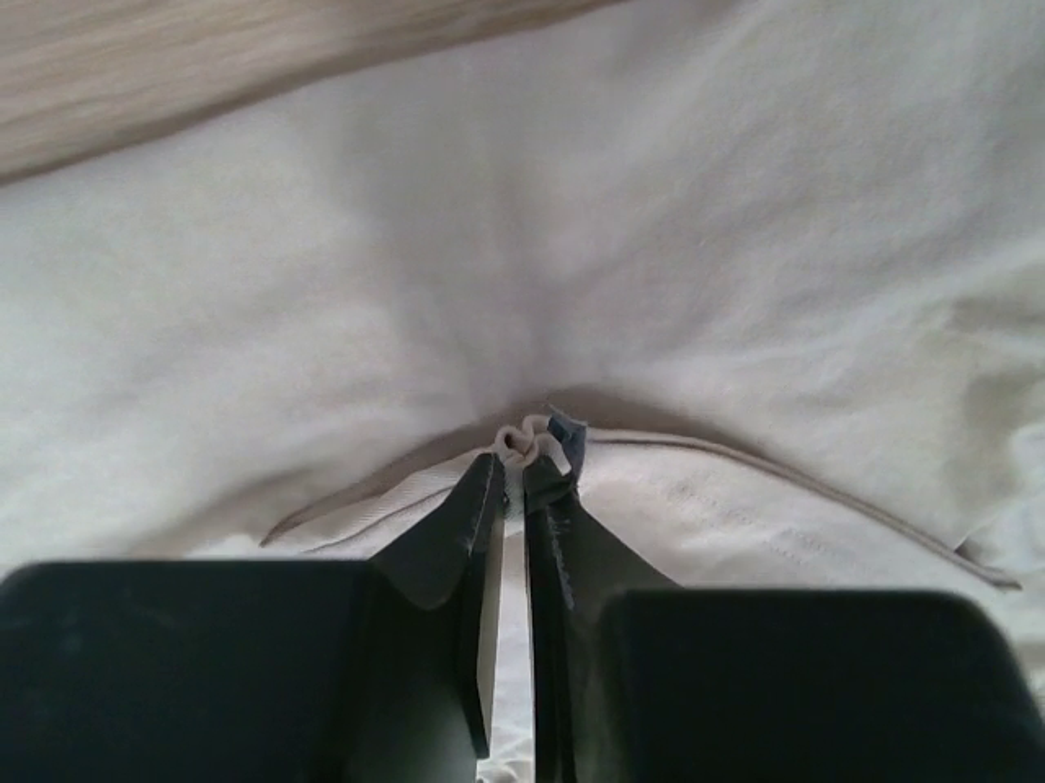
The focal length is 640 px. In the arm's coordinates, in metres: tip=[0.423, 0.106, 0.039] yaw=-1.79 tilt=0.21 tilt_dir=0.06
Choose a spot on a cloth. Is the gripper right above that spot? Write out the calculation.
Cloth: at (745, 227)
Going straight down, the gripper lands at: (518, 416)
Gap right in the image ≈ 0.046 m
Gap up in the image ≈ 0.053 m
Image right, in the arm's axes = (cos(yaw), sin(yaw)) = (cos(-1.79), sin(-1.79)) = (-0.217, -0.976)
Image up, in the arm's axes = (-sin(yaw), cos(yaw)) = (0.976, -0.217)
Move = gap right × image right + gap up × image up = 0.046 × (-0.217, -0.976) + 0.053 × (0.976, -0.217) = (0.042, -0.056) m
Target = tip + move = (0.423, 0.106) + (0.042, -0.056) = (0.465, 0.050) m
Distance to move = √(0.042² + (-0.056)²) = 0.070 m
Lined up (within 0.02 m)? 0.070 ≥ 0.02, so no
